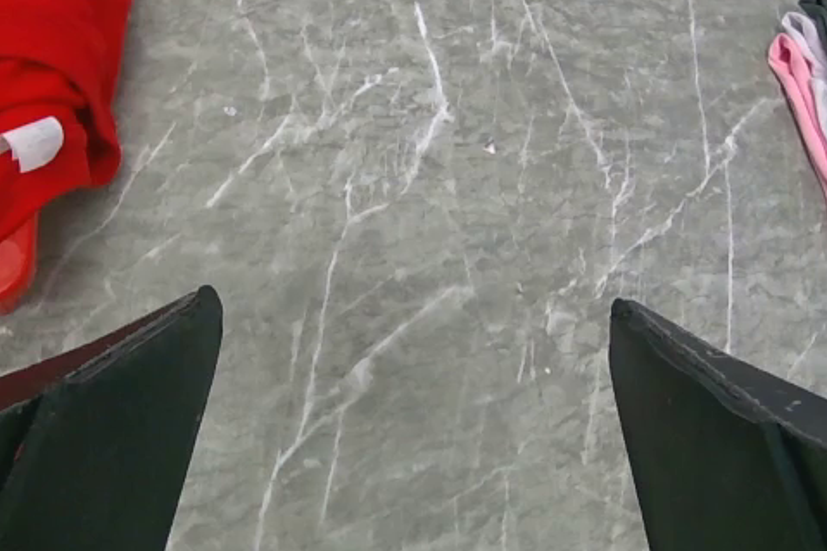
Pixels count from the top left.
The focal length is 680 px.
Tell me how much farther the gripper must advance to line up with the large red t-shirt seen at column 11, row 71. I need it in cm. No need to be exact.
~15 cm
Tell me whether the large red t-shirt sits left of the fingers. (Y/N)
Y
